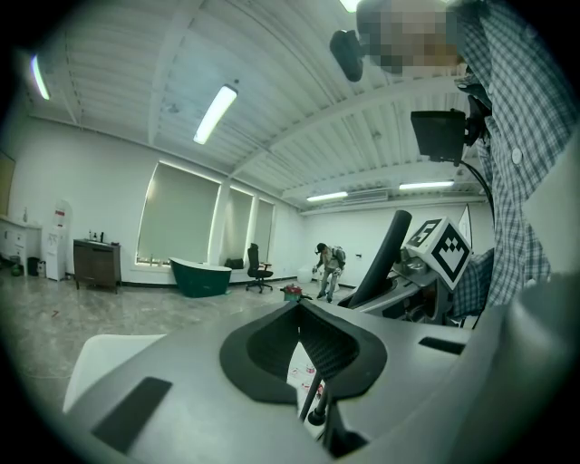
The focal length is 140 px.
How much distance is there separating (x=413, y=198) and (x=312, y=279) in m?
4.290

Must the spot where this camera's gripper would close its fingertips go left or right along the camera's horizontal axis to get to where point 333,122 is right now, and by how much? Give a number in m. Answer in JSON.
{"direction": "right", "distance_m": 0.620}

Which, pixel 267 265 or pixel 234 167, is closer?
pixel 234 167

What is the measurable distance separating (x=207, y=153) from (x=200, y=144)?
33.0 cm

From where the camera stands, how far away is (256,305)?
2.386 metres

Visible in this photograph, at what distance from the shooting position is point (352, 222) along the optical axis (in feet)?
14.471

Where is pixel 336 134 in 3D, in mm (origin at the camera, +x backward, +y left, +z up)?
(-1947, -730, 1610)

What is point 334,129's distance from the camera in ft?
6.039

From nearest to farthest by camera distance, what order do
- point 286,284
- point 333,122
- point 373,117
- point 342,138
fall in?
point 373,117 → point 333,122 → point 342,138 → point 286,284

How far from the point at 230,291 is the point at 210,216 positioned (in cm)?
193.4

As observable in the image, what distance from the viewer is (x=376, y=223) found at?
12.790 feet

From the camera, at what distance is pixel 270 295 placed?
118.97 inches

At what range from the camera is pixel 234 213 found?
3.626 metres

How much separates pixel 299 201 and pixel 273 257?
2269 millimetres

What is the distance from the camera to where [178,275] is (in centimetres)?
202.8

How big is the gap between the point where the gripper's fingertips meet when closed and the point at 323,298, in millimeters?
3233

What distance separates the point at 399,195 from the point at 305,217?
3.484m

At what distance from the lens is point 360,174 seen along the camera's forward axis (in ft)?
9.350

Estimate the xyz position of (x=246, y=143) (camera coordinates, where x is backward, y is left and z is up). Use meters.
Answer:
(-2.341, 0.917, 1.716)

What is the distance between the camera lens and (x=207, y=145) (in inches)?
91.10

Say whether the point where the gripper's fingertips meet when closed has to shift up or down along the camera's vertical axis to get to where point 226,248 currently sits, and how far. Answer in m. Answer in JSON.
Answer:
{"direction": "down", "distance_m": 0.422}

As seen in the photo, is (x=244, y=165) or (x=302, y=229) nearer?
(x=244, y=165)

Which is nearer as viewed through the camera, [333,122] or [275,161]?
[333,122]

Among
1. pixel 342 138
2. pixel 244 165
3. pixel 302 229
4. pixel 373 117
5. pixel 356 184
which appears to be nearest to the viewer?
pixel 373 117

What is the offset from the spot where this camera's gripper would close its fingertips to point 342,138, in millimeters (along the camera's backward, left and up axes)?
(-1895, -835, 1644)

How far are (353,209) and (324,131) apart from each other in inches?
120.61

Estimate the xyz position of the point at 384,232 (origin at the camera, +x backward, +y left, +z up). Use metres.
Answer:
(-3.710, -2.795, -0.048)
